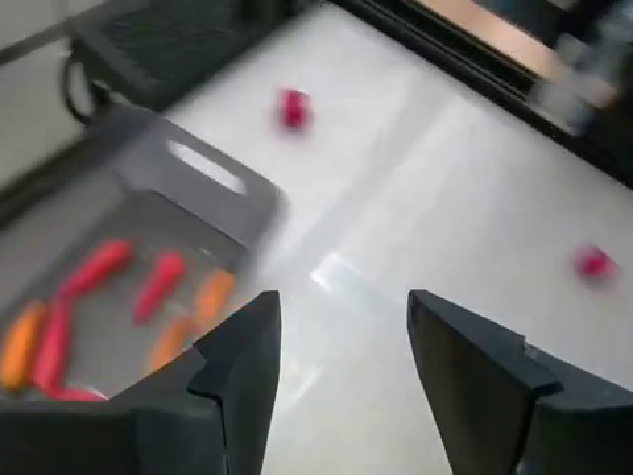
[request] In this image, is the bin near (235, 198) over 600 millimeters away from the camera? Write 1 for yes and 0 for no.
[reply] 0
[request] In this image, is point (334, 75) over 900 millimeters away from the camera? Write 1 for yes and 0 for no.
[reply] 0
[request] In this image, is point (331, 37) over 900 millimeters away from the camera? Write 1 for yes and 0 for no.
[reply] 0
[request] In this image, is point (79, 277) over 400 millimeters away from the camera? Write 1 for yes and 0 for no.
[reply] 0
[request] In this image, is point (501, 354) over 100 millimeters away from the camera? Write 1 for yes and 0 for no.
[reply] 0
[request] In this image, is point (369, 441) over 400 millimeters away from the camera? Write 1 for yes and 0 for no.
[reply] 0
